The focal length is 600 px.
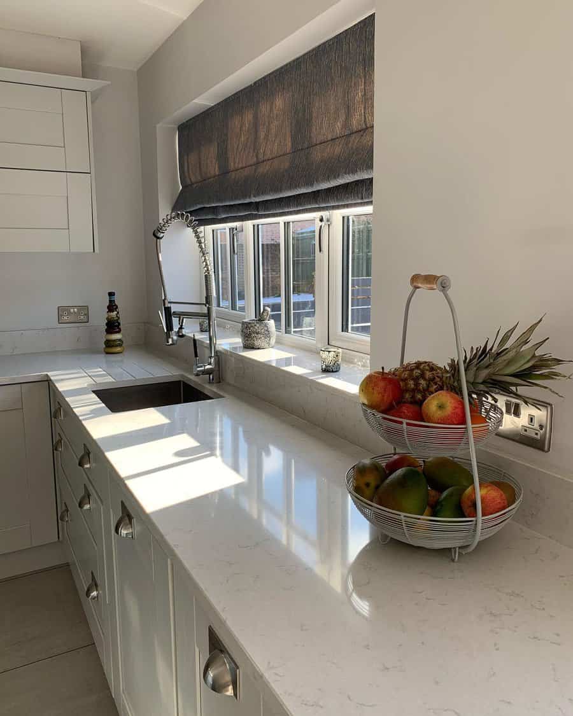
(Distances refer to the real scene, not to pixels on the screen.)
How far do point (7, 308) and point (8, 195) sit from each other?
0.63m

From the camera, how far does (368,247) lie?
2094 mm

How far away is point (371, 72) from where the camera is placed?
162cm

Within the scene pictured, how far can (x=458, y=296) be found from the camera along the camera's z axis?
50.9 inches

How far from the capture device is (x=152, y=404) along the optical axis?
2572mm

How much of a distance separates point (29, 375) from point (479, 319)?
199 centimetres

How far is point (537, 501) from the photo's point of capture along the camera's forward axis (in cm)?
114

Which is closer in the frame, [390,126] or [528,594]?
[528,594]

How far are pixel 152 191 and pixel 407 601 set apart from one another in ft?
8.91

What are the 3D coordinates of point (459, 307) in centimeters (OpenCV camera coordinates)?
(37, -11, 129)

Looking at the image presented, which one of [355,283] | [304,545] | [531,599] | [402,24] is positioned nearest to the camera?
[531,599]

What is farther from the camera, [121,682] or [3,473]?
[3,473]

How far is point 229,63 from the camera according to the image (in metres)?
2.20

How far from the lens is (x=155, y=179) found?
10.2 ft

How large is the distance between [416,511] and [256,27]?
1.73m

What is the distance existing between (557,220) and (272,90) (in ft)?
4.49

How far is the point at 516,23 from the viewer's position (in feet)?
3.63

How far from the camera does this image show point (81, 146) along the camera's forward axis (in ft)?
9.23

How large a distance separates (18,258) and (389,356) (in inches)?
88.9

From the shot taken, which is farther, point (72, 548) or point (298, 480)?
point (72, 548)

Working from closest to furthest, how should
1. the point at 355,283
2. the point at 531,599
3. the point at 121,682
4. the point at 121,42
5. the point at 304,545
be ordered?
1. the point at 531,599
2. the point at 304,545
3. the point at 121,682
4. the point at 355,283
5. the point at 121,42

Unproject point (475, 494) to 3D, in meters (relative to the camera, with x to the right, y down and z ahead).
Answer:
(0.30, 0.22, 0.96)

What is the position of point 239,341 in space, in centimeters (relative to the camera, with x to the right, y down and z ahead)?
(-21, -7, 263)
